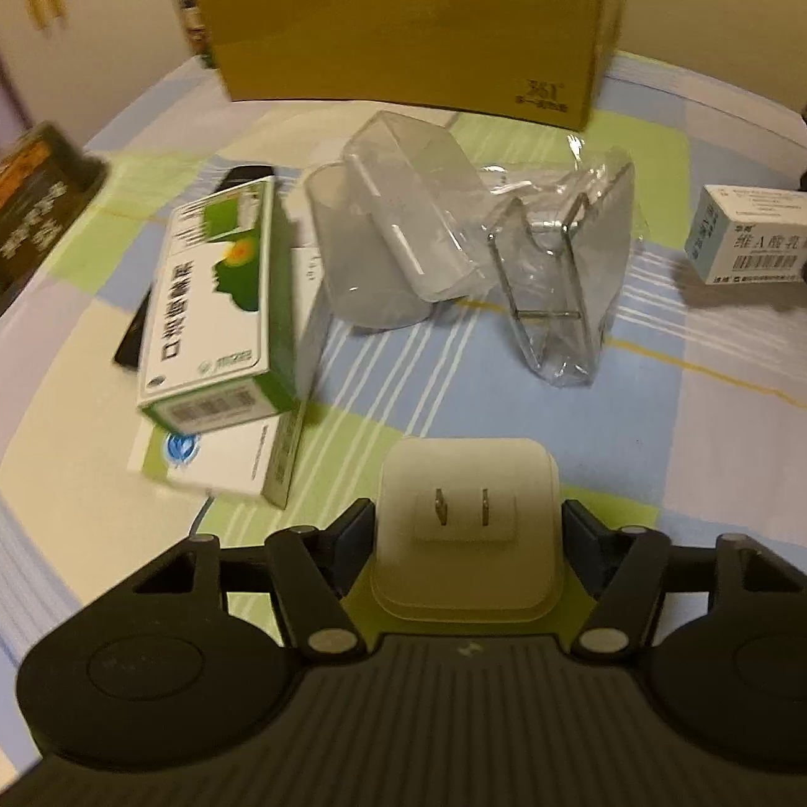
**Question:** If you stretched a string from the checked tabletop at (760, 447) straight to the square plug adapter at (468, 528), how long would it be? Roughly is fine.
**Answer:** 5 in

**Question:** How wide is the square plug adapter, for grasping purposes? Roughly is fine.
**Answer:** 2 in

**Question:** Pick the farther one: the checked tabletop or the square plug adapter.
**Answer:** The checked tabletop

